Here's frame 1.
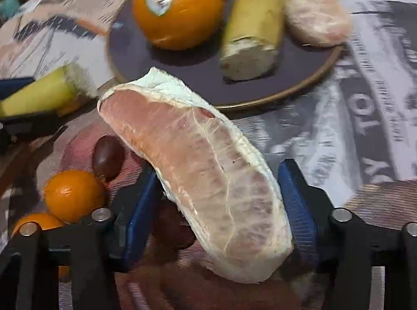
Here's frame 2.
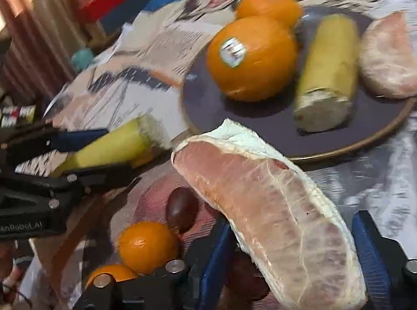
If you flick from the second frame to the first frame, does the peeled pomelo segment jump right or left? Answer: left
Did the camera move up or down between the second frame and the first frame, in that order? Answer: down
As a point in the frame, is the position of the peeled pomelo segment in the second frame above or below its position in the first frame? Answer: below
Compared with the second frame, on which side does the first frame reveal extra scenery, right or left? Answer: right
